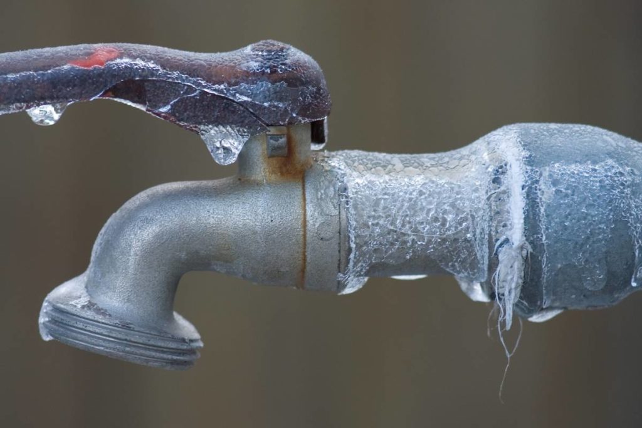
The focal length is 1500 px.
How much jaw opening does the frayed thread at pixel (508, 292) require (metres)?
0.004 metres
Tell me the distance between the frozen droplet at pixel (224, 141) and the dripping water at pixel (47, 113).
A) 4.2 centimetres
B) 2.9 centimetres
B
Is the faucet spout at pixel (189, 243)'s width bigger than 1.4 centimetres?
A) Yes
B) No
A
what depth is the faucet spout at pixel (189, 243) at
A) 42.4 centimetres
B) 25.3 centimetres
B
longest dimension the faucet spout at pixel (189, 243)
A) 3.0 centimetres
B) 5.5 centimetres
B
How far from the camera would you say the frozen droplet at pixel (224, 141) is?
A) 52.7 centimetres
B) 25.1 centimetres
B
